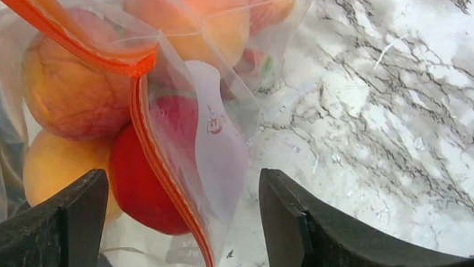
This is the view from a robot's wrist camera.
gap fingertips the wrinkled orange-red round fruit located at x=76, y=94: 69 millimetres
